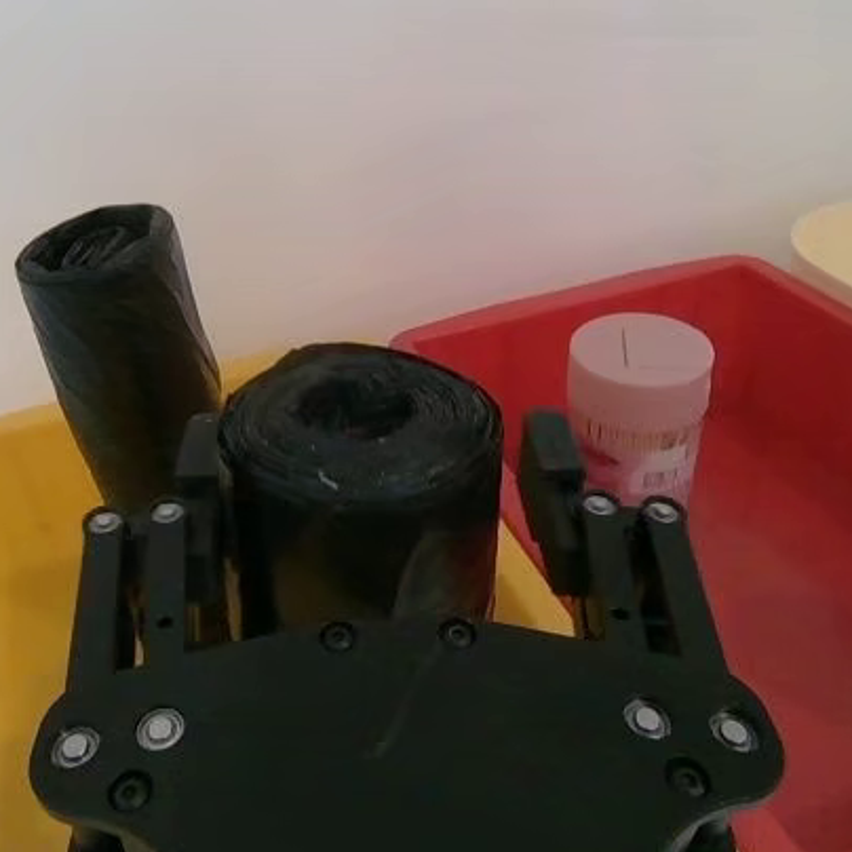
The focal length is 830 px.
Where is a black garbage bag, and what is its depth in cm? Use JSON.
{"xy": [106, 287], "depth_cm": 19.3}
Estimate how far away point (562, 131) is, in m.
0.39
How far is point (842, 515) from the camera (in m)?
0.35
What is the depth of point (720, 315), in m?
0.41
